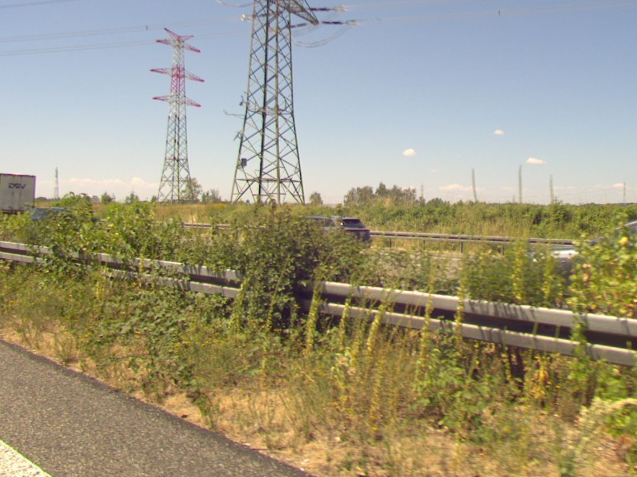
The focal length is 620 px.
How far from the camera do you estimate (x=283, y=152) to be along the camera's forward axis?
2606 inches

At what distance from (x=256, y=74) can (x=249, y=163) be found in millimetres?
9452

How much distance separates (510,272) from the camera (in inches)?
190

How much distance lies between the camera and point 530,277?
4247 mm

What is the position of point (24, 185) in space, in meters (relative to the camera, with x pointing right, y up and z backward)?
(-21.41, 3.85, -47.18)

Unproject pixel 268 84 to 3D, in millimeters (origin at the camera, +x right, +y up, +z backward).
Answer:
(-5391, 16143, -66147)

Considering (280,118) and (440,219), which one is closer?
(440,219)

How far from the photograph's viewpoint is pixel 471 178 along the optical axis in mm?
4511

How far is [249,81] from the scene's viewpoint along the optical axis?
221 feet

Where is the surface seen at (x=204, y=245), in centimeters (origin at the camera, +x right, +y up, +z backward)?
(-138, -7, -772)

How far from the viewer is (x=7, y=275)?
38.1 ft

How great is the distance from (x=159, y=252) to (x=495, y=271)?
4888 mm

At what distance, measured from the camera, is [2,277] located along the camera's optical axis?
1161 cm

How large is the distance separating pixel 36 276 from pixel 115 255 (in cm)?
278

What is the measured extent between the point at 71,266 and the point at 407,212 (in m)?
26.3

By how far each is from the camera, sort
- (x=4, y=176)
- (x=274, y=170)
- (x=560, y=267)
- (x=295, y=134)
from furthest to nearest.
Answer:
(x=295, y=134) > (x=274, y=170) > (x=4, y=176) > (x=560, y=267)

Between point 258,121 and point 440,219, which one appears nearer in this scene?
point 440,219

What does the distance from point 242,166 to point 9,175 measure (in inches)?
987

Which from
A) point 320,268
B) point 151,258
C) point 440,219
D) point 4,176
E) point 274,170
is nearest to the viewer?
point 151,258

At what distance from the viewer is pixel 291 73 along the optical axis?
6889 cm

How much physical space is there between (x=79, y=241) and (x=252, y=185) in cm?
5720

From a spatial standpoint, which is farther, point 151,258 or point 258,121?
point 258,121

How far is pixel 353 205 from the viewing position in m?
37.0
